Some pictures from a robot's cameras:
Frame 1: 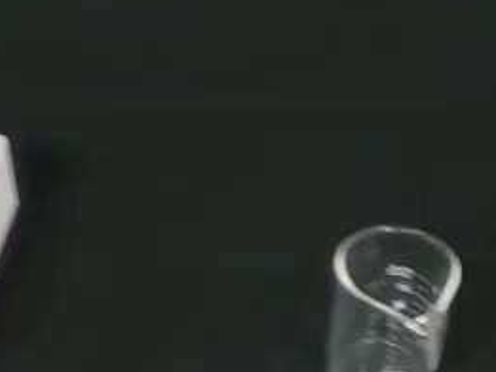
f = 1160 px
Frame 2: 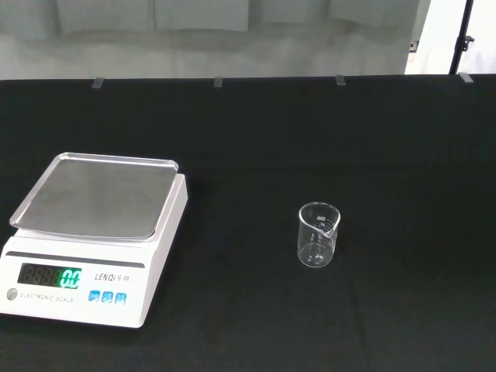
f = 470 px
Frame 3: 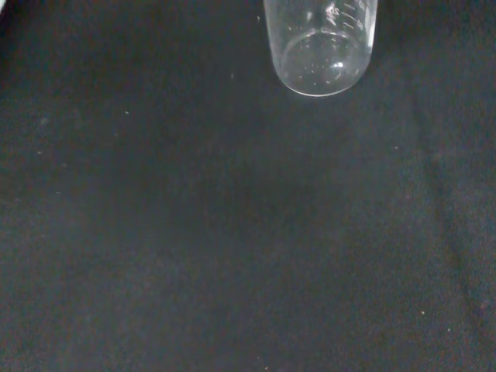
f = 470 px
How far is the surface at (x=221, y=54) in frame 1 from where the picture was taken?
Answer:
74.2 centimeters
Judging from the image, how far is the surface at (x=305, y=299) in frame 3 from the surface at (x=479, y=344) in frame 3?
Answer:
6.7 centimeters
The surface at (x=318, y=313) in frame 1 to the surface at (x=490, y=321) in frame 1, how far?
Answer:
8.7 centimeters
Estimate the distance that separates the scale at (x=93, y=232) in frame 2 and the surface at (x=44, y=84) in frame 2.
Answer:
55.9 centimeters
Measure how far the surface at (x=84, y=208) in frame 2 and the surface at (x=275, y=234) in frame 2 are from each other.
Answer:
26.6 centimeters
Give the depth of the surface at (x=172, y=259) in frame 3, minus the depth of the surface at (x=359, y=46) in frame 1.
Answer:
-54.1 centimeters
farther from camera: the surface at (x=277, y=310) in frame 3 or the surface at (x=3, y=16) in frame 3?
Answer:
the surface at (x=3, y=16) in frame 3
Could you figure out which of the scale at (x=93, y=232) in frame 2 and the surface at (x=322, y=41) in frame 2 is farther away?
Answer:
the surface at (x=322, y=41) in frame 2
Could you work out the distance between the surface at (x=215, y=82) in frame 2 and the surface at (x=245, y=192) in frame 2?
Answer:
36.9 centimeters
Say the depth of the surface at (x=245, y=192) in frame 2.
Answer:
76.1 centimeters
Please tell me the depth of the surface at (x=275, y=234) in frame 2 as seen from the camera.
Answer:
68.8 centimeters
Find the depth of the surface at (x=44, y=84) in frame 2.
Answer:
101.6 centimeters
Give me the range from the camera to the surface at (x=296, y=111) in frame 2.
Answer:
94.8 centimeters
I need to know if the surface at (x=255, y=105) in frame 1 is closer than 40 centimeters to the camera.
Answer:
nope
